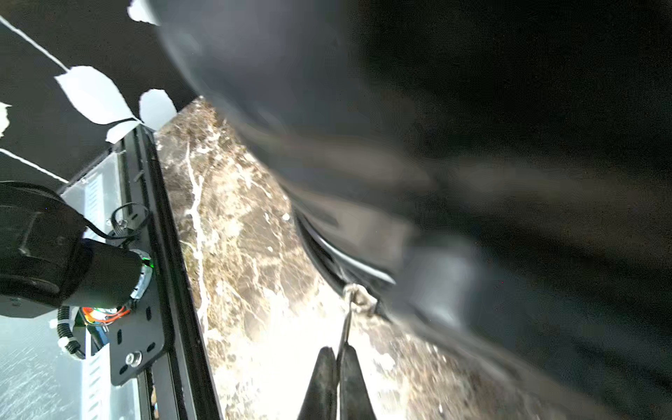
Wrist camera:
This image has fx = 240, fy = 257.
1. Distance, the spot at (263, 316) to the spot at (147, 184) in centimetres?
27.4
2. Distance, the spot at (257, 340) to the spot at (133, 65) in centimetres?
46.5
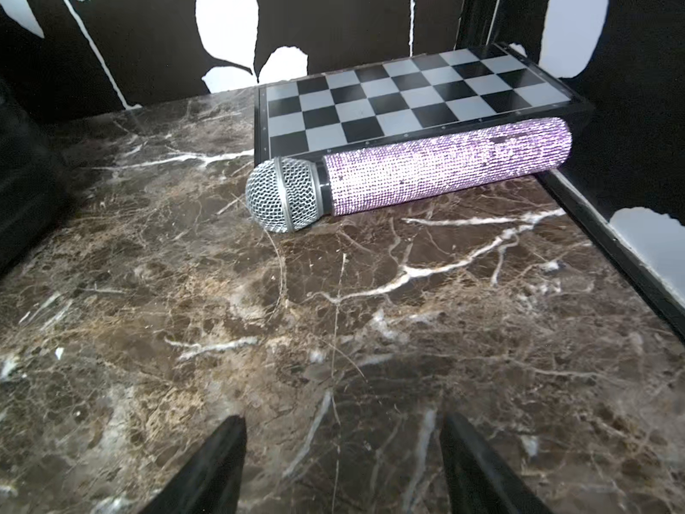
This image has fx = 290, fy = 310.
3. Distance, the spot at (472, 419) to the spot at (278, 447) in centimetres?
9.6
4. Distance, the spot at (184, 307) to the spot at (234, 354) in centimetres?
5.2
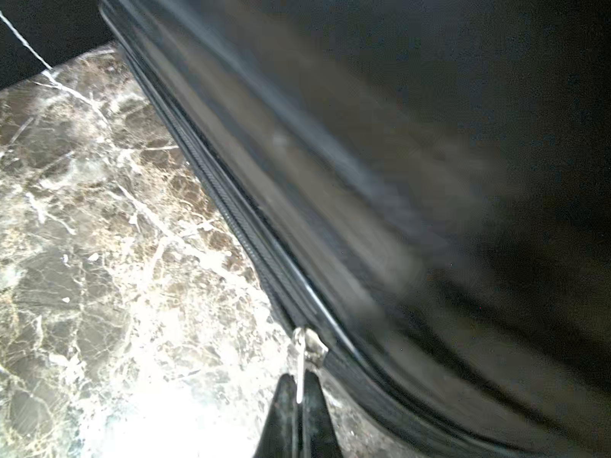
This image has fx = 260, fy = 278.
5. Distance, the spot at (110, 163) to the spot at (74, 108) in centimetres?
12.3
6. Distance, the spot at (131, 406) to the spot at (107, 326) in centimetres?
6.0
